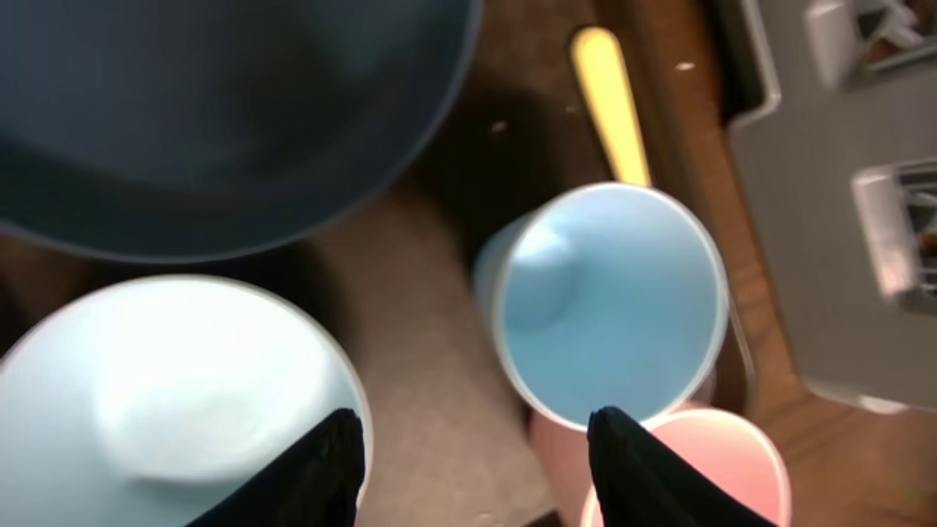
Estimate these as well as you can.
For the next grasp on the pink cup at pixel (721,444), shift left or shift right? right
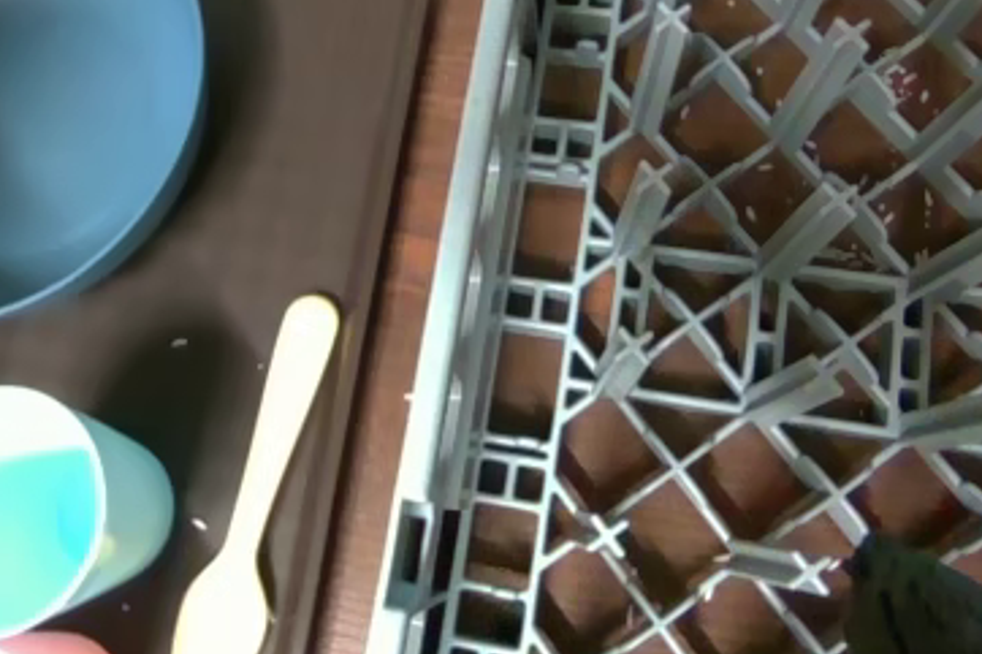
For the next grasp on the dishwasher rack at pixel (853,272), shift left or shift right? right
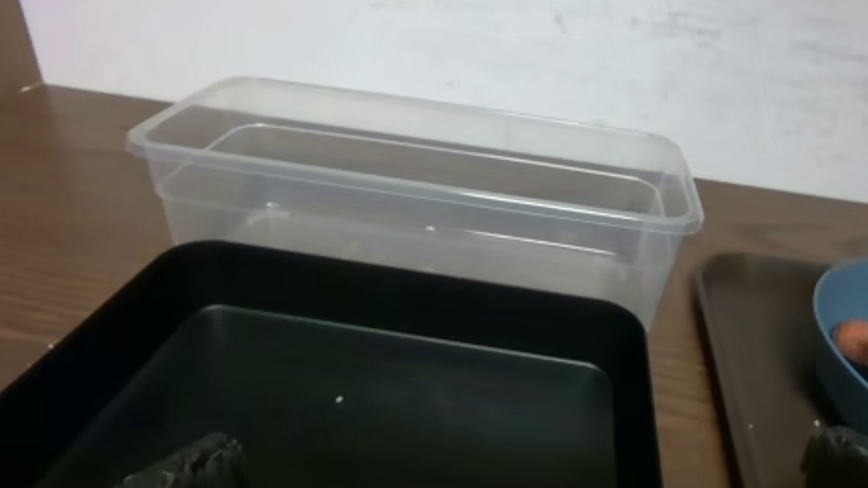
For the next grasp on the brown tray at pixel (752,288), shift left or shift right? right
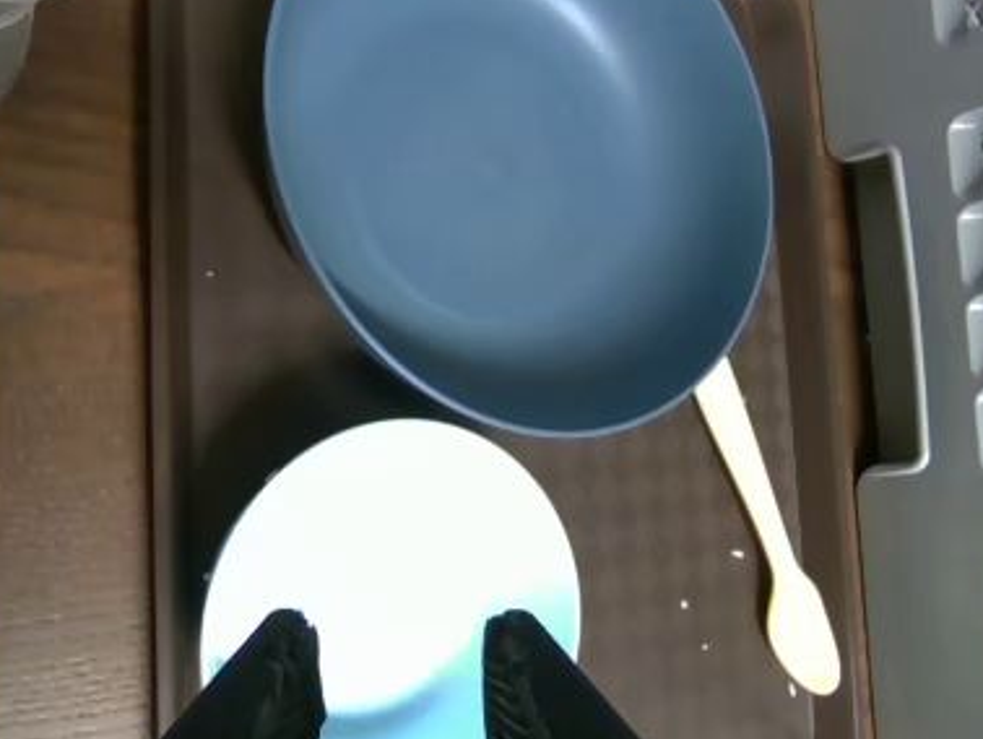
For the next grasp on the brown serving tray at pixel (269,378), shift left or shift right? left
